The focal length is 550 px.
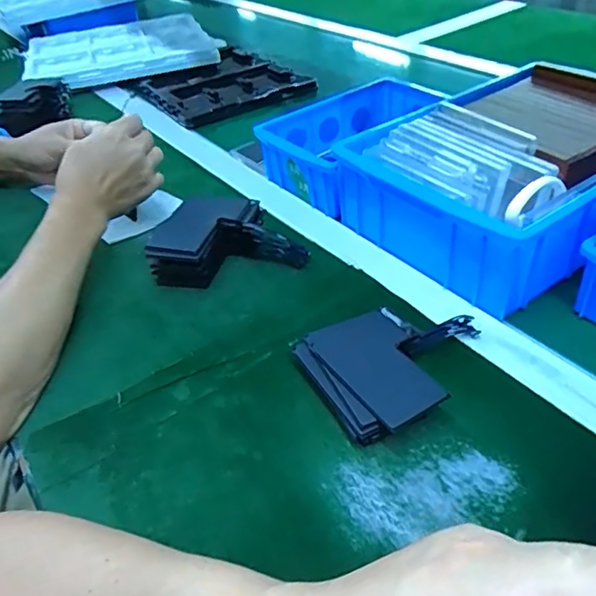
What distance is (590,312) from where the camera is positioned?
410 mm

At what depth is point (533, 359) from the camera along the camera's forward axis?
0.391m

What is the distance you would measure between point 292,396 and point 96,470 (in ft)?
0.441

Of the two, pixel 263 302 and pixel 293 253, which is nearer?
pixel 263 302

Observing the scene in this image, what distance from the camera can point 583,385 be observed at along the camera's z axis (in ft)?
1.214

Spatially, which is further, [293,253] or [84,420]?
[293,253]

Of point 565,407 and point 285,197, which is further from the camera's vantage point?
point 285,197

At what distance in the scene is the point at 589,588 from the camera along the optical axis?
0.142m

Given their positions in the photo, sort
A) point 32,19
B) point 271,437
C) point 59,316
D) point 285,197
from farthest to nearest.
point 32,19 → point 285,197 → point 59,316 → point 271,437

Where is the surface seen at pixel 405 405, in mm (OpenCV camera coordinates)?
(66, 67, 343)

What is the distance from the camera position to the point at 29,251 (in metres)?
0.414

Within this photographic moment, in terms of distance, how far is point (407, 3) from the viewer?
163.4cm

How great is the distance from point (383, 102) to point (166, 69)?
18.34 inches

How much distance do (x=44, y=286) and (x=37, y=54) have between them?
0.792 metres

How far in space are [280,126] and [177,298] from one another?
250mm

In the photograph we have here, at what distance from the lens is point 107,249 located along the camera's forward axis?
21.48 inches

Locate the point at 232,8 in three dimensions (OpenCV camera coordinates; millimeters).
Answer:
(-169, -746, 1432)

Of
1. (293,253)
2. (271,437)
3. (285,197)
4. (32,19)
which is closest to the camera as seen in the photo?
(271,437)

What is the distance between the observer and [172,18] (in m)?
1.145

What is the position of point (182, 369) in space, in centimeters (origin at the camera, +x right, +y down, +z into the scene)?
(-8.5, 5.3, 40.5)

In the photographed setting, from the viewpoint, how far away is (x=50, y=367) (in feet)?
1.308

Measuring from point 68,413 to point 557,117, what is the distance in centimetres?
57.7

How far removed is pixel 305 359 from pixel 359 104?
15.11 inches
